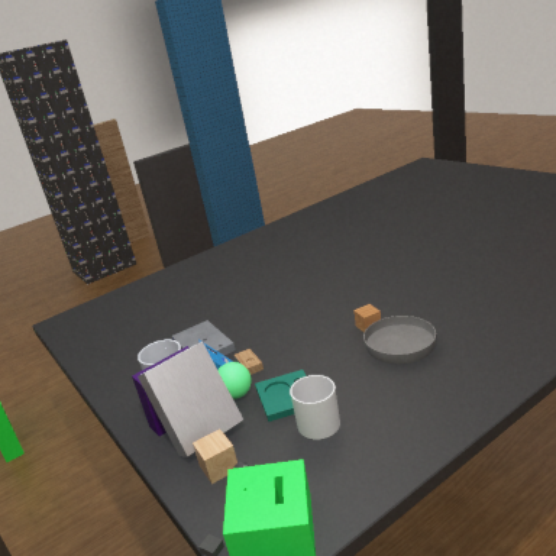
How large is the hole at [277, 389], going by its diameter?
~2 inches.
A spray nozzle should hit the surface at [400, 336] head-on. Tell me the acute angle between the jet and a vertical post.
~0 degrees.
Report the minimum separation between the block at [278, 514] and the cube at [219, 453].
~2 inches.
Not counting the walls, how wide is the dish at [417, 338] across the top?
~5 inches.
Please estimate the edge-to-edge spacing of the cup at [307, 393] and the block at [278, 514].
~4 inches.
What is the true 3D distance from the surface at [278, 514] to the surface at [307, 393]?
~11 inches.
